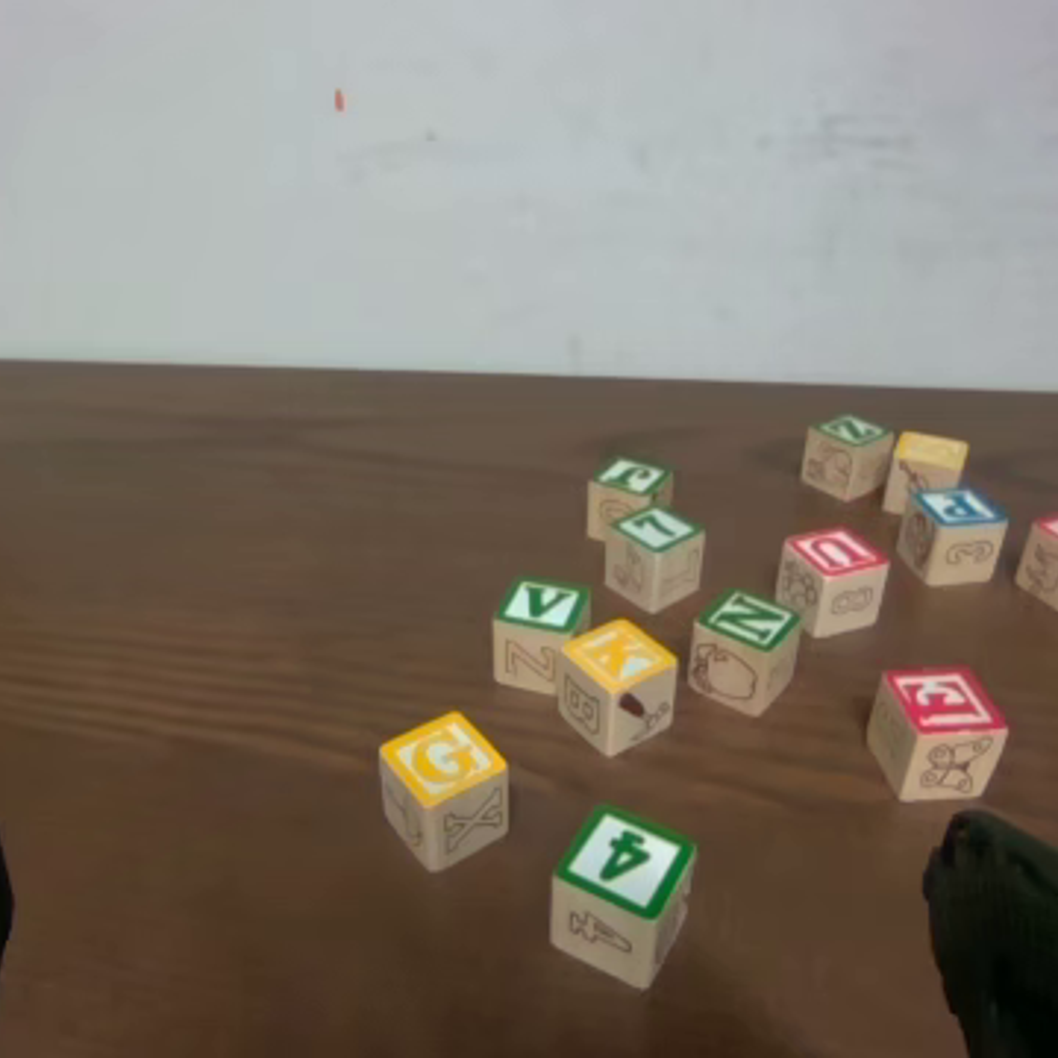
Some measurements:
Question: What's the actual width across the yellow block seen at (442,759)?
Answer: 3 centimeters

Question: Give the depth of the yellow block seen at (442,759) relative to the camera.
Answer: 29 centimeters

